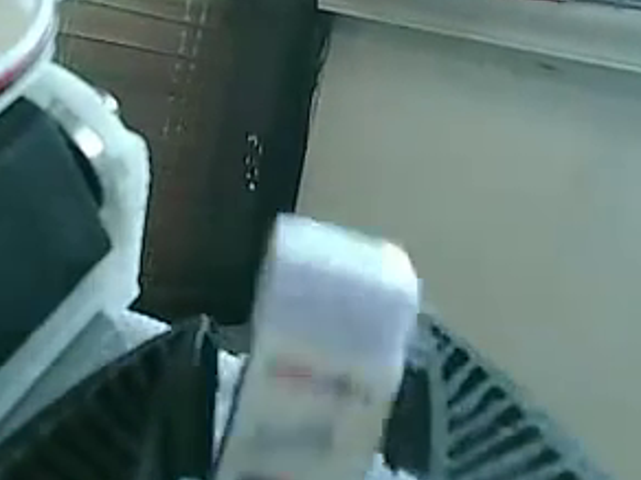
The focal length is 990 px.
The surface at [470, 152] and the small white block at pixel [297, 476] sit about 20.7in from each other.
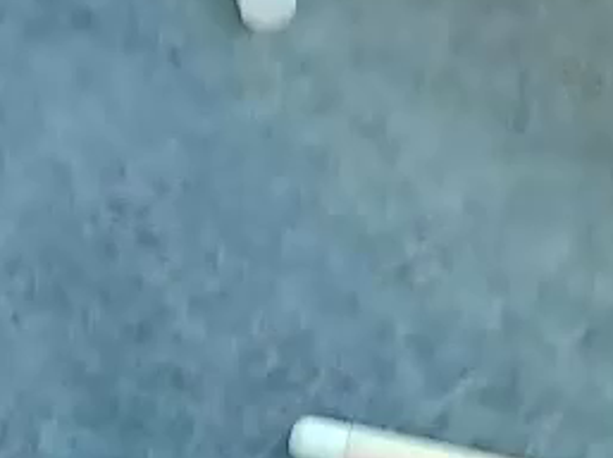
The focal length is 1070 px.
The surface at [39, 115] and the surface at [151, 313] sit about 3.3in from each other.
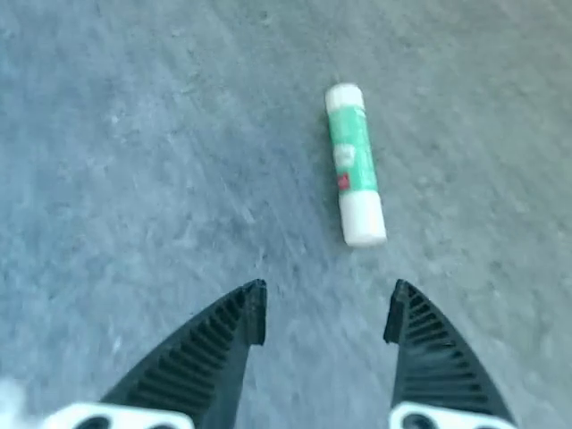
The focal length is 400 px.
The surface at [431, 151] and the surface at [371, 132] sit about 1.4in from each other.
